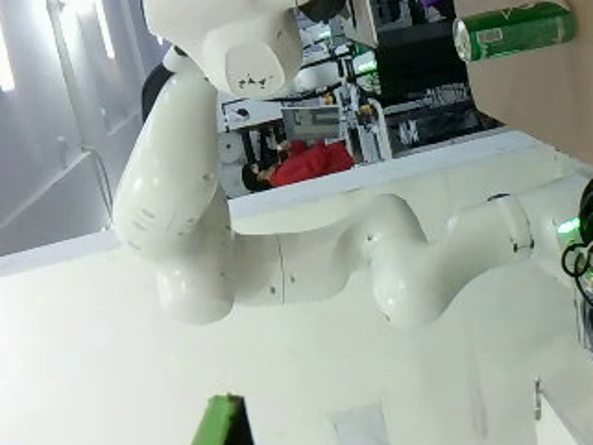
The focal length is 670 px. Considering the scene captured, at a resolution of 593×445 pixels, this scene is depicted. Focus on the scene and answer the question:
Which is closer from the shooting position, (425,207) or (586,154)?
(586,154)

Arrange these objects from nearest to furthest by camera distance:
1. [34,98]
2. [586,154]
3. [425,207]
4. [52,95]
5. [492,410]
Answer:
[586,154] < [425,207] < [492,410] < [34,98] < [52,95]

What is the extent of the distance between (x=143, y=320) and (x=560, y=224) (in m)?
1.475

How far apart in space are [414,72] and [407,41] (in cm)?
18.6

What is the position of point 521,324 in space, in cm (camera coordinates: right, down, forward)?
(76.2, 35.4, 216.7)

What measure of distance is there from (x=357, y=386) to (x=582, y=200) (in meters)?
1.415

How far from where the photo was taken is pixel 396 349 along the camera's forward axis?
85.57 inches

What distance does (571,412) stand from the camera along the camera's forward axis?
1135 mm

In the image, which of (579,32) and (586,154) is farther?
(586,154)

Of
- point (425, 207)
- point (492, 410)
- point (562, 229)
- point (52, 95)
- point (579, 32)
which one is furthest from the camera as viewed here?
point (52, 95)

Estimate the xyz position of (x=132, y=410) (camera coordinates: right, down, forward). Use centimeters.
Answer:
(-57.8, 65.0, 220.9)

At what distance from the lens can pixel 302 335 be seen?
2138 millimetres

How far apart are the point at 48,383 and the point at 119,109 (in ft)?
11.639

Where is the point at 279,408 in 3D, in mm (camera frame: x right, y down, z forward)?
(-65, 638, 2227)

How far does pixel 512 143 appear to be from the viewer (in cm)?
209.3

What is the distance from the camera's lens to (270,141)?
5.632 meters

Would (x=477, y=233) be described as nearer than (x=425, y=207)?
Yes

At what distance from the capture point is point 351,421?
2263mm

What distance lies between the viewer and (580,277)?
103.5cm

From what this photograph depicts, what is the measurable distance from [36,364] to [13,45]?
1.952m

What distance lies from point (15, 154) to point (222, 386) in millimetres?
1733

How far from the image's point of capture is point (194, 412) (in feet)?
7.281

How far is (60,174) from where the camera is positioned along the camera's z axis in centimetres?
372.2
